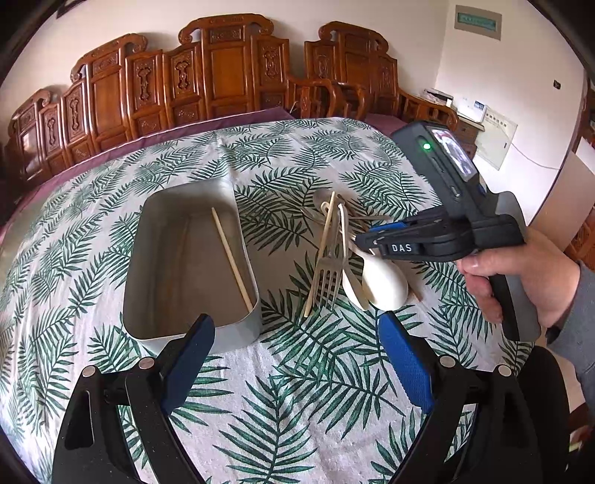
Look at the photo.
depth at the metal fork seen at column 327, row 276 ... 24.6 cm
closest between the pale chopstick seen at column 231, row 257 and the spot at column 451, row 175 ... the spot at column 451, row 175
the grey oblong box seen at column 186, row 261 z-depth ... 25.1 cm
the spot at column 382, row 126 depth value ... 96.9 cm
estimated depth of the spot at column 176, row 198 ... 27.4 cm
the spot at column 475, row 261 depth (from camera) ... 12.5 cm
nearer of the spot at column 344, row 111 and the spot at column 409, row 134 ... the spot at column 409, row 134
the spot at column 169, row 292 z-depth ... 22.2 cm
